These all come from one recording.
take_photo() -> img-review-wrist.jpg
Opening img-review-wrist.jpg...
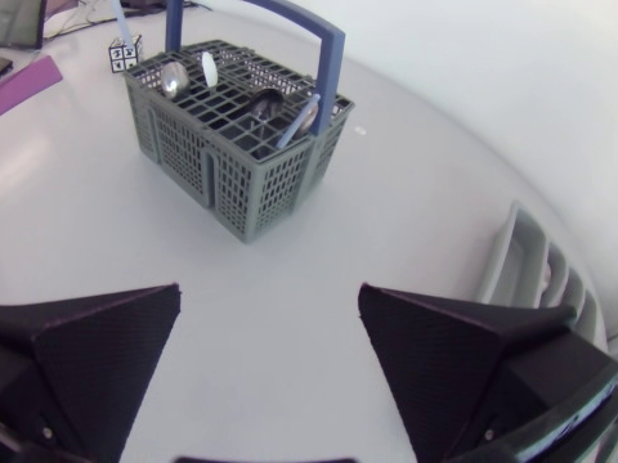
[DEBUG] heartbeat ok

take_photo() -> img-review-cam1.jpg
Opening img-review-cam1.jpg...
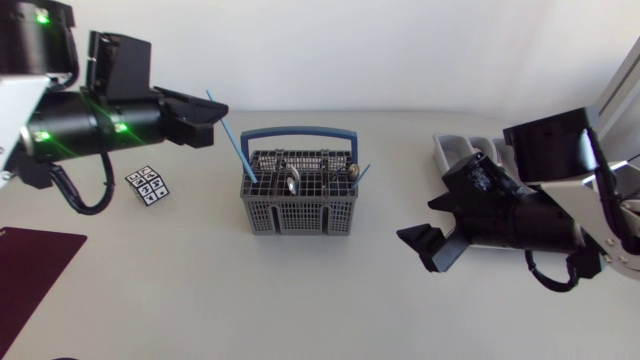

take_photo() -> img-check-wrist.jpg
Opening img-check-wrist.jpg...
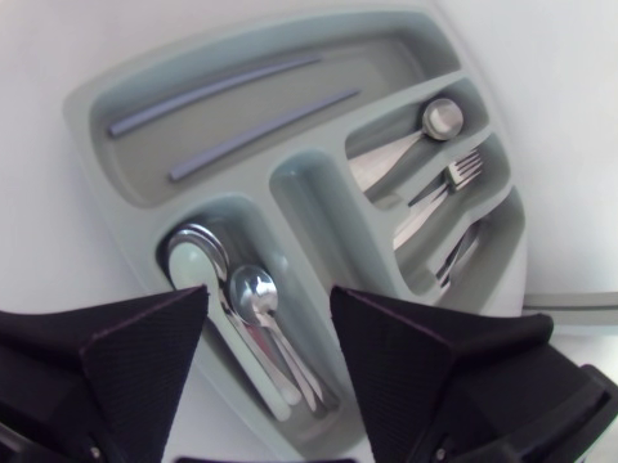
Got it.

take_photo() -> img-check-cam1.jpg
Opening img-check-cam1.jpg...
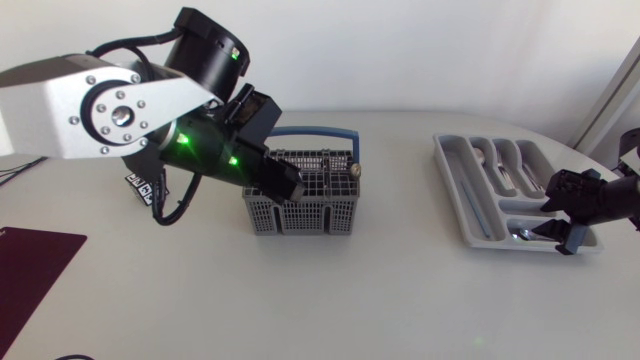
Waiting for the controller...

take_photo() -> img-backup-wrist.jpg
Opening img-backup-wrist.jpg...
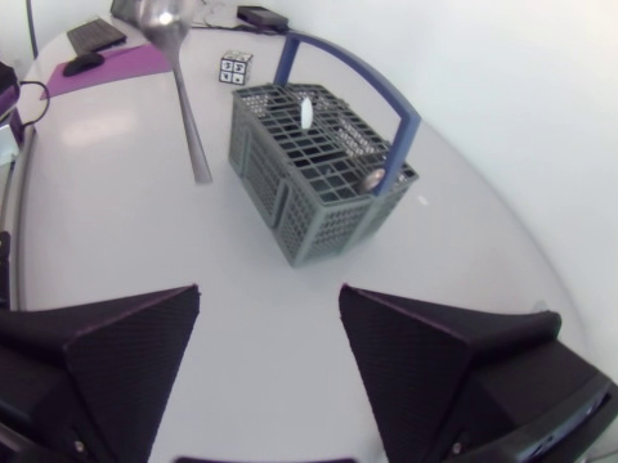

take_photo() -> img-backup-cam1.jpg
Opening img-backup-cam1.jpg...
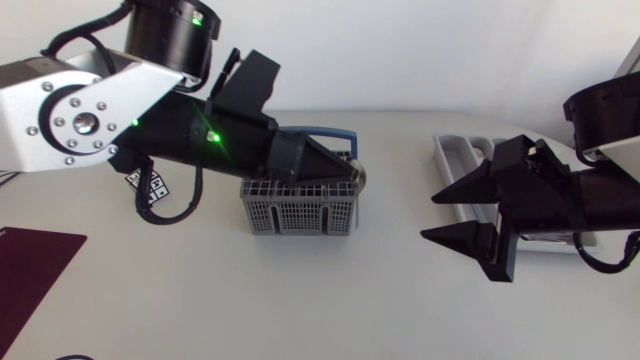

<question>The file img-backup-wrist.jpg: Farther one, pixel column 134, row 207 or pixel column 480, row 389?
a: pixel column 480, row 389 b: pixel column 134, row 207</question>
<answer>b: pixel column 134, row 207</answer>
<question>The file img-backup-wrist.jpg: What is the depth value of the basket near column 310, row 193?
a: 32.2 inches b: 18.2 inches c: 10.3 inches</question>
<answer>c: 10.3 inches</answer>
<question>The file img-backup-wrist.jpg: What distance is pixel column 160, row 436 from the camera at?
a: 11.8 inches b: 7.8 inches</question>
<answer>b: 7.8 inches</answer>
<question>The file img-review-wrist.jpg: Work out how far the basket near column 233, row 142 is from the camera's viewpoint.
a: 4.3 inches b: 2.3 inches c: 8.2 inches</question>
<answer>c: 8.2 inches</answer>
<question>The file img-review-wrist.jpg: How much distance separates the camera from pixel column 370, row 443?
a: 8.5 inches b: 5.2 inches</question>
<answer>a: 8.5 inches</answer>
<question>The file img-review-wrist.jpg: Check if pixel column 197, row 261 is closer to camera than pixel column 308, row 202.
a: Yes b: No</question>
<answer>a: Yes</answer>
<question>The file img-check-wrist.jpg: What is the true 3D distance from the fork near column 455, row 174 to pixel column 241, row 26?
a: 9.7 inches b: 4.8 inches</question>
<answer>a: 9.7 inches</answer>
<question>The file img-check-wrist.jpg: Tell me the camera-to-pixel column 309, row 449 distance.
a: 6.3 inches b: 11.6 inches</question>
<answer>a: 6.3 inches</answer>
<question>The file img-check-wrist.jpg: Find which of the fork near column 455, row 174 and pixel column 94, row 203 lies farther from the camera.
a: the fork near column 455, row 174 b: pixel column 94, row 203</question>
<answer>a: the fork near column 455, row 174</answer>
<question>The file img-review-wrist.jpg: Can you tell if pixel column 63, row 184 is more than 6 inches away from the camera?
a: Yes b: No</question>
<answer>a: Yes</answer>
